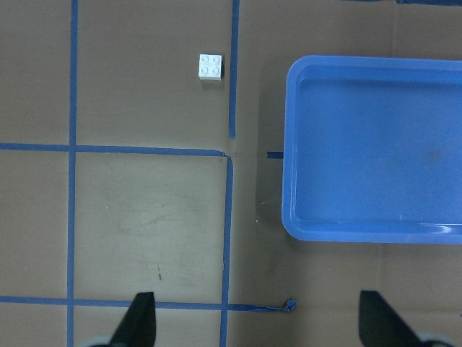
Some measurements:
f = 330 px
- tip-to-blue tray at 372,146 offset: 20.2 cm right; 6.4 cm up; 35.9 cm forward
